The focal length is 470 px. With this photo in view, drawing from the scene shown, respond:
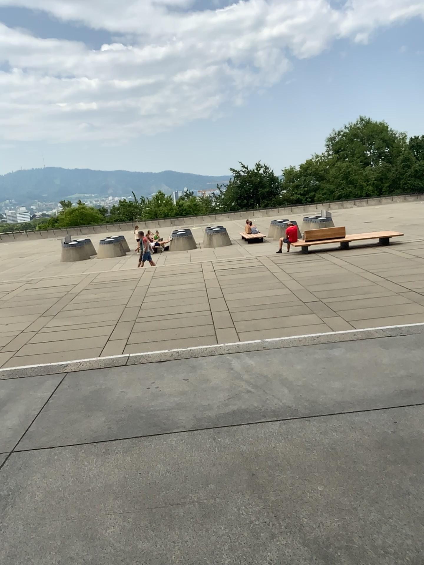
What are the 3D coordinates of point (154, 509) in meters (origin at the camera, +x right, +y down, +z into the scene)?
(-0.27, 1.07, 2.20)

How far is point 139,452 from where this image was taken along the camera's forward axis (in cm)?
274

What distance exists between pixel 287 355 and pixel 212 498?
2.12 meters

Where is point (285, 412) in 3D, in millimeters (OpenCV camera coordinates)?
(466, 854, 3049)

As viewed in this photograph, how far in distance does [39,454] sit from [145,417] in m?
0.70

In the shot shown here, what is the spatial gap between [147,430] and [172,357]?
4.96 ft

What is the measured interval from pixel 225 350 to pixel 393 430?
2093 mm

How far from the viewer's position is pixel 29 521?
2.21 m

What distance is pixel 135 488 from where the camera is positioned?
239cm

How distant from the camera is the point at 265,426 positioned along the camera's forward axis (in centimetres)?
294

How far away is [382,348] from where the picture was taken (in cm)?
404

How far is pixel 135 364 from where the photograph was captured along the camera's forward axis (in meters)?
4.41

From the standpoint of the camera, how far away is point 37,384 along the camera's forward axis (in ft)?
13.1

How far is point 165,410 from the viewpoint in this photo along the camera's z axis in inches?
128

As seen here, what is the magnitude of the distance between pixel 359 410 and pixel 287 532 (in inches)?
47.4

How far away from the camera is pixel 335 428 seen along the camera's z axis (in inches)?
110

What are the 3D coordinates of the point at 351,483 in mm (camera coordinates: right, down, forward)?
(662, 970, 2256)
